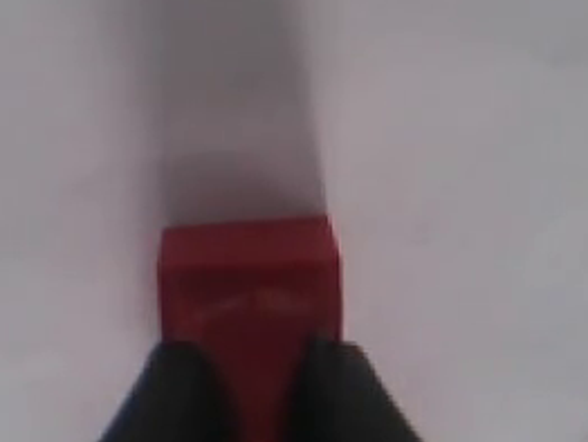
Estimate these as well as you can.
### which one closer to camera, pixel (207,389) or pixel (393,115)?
pixel (207,389)

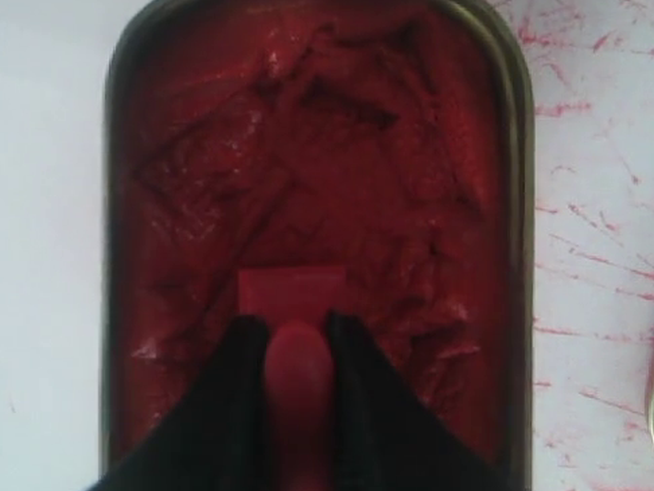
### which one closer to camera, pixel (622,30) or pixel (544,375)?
pixel (622,30)

